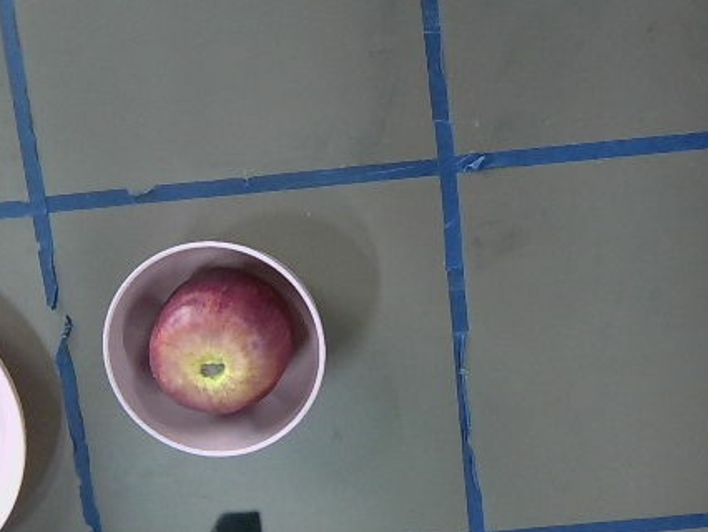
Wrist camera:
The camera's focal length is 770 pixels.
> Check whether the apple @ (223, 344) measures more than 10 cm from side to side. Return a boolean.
False
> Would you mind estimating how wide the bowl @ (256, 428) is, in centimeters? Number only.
12.0
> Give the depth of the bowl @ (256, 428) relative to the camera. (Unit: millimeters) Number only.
440
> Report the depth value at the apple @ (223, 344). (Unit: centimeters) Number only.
40.0
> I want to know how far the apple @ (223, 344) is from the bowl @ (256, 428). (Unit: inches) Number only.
2.6
